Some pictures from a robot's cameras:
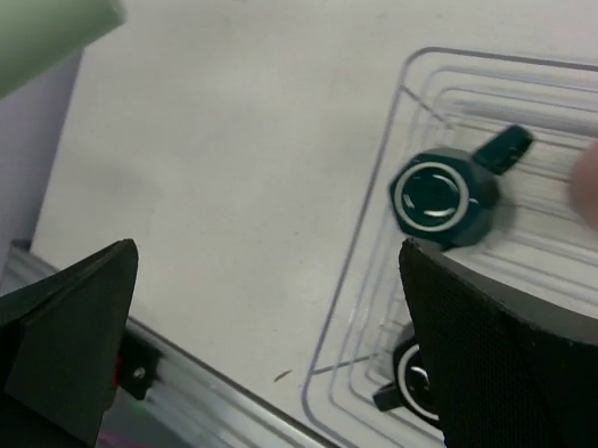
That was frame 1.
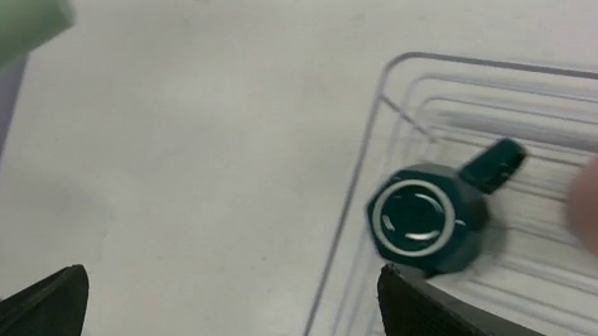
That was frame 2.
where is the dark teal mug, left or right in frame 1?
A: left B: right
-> B
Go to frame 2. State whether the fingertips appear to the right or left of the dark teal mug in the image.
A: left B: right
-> A
